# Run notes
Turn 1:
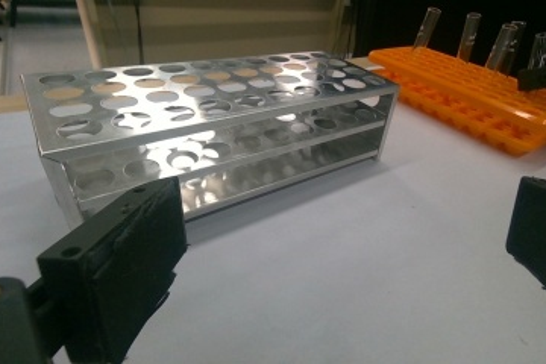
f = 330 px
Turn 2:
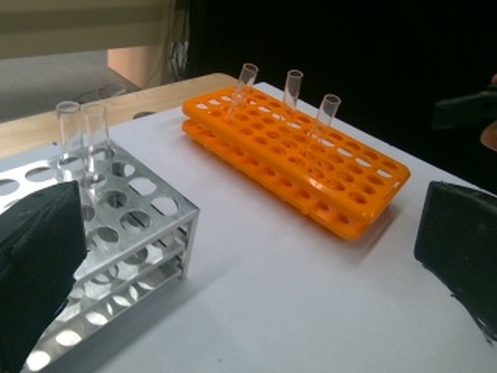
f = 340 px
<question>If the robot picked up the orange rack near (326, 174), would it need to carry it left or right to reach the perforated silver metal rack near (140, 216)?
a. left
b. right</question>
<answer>a. left</answer>
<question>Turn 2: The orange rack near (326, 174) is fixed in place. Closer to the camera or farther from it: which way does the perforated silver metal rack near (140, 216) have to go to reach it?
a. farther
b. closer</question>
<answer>a. farther</answer>
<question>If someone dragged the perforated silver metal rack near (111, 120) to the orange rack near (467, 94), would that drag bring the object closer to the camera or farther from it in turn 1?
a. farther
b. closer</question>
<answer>a. farther</answer>
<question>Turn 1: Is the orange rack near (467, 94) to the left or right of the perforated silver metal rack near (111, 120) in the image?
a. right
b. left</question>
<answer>a. right</answer>
